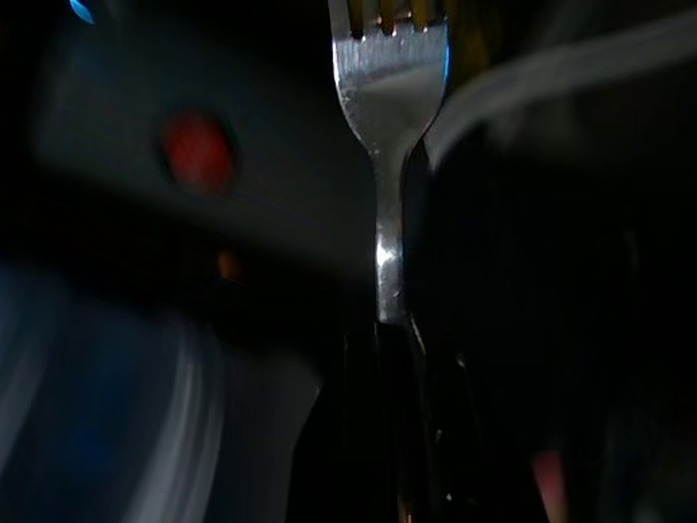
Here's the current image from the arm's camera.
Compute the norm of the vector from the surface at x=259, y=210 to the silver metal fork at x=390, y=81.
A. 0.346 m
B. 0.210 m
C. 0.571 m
B
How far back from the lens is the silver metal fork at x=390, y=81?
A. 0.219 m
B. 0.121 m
B
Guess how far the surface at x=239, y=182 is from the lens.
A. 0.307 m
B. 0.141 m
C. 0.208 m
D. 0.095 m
A
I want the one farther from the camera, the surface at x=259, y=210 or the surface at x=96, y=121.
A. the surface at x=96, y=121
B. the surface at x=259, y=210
B
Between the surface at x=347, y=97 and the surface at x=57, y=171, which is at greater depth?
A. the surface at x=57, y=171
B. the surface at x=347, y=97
A
